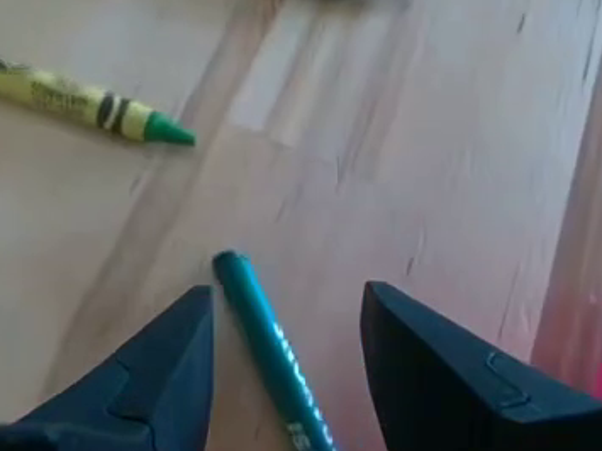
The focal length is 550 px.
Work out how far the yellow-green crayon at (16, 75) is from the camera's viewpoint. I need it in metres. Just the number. 0.123
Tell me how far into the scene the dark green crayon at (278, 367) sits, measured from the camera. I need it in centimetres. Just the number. 11.6
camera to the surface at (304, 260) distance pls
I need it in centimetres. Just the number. 13.0
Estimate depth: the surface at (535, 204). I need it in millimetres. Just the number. 145
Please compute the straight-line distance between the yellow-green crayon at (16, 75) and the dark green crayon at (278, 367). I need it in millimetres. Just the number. 92
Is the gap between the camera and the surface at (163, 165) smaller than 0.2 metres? yep
